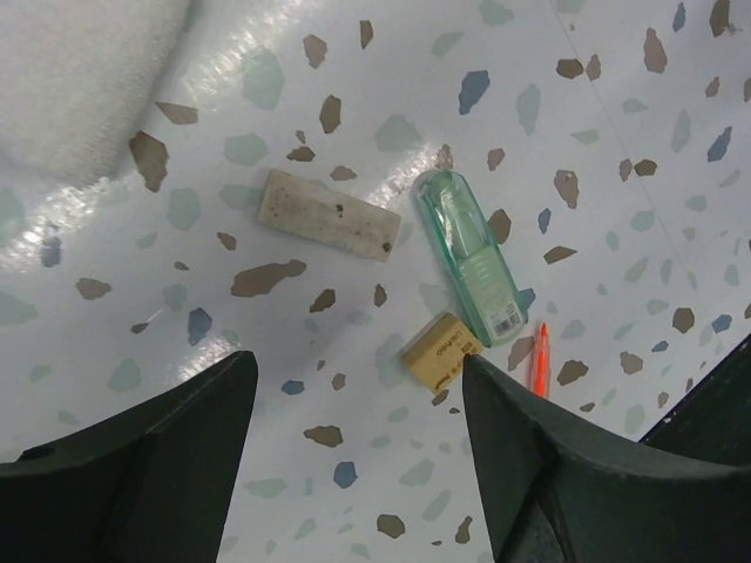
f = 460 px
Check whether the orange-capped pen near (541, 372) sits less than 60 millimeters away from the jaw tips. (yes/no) no
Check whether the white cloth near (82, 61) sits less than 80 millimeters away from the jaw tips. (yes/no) no
